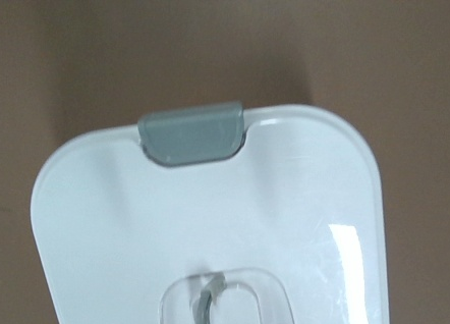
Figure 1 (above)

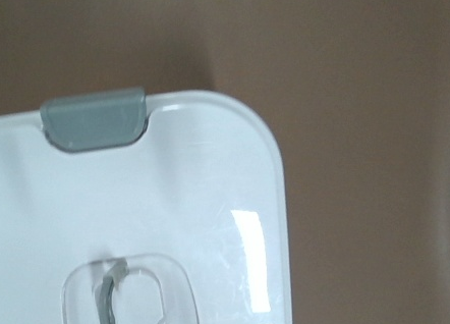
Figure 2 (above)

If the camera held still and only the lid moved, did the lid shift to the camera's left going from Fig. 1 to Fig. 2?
yes

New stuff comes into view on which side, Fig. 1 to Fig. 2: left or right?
right

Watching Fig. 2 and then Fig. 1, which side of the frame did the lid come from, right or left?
left

